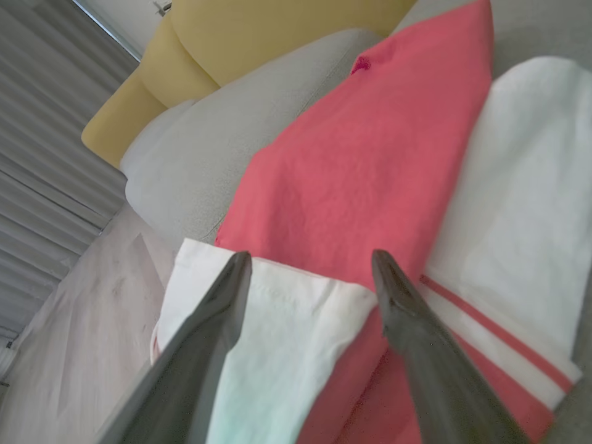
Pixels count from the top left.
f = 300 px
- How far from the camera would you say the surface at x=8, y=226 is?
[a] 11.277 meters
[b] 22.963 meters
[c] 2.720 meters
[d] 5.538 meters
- c
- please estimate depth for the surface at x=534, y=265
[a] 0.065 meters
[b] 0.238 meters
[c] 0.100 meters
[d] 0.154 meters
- c
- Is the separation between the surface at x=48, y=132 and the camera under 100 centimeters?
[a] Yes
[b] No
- b
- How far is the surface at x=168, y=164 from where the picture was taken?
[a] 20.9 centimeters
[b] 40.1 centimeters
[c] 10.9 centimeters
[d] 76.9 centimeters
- d
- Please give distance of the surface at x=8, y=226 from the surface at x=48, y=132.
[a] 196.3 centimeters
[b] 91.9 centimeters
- b
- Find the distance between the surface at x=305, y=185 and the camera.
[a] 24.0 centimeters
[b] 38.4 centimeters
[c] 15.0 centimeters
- c
